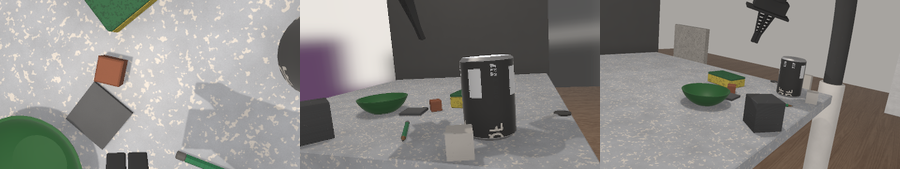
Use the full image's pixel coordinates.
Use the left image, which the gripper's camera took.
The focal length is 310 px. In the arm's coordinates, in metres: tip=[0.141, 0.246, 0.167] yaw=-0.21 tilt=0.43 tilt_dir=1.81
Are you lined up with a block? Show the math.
Block: pixel (111, 70)
Going straight down, the gripper lands at: (156, 100)
Gap right in the picture ≈ -0.036 m
Gap up in the picture ≈ 0.031 m
Picture right, in the arm's axes = (cos(yaw), sin(yaw)) = (cos(-0.21), sin(-0.21)) = (0.978, -0.208)
Picture up, in the arm's axes = (-sin(yaw), cos(yaw)) = (0.208, 0.978)
Move = gap right × picture right + gap up × picture up = -0.036 × (0.978, -0.208) + 0.031 × (0.208, 0.978) = (-0.029, 0.038) m
Goal = tip + move = (0.141, 0.246) + (-0.029, 0.038) = (0.112, 0.284) m
Distance to move = √((-0.029)² + 0.038²) = 0.048 m
Lined up (within 0.02 m)? 0.048 ≥ 0.02, so no
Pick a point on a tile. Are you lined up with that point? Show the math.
Tile: pixel (99, 115)
Going straight down, the gripper lands at: (156, 100)
Gap right in the picture ≈ -0.054 m
Gap up in the picture ≈ -0.012 m
Picture right, in the arm's axes = (cos(yaw), sin(yaw)) = (cos(-0.21), sin(-0.21)) = (0.978, -0.208)
Picture up, in the arm's axes = (-sin(yaw), cos(yaw)) = (0.208, 0.978)
Move = gap right × picture right + gap up × picture up = -0.054 × (0.978, -0.208) + (-0.012) × (0.208, 0.978) = (-0.055, -0.001) m
Goal = tip + move = (0.141, 0.246) + (-0.055, -0.001) = (0.086, 0.245) m
Distance to move = √((-0.055)² + (-0.001)²) = 0.055 m
Lined up (within 0.02 m)? 0.055 ≥ 0.02, so no
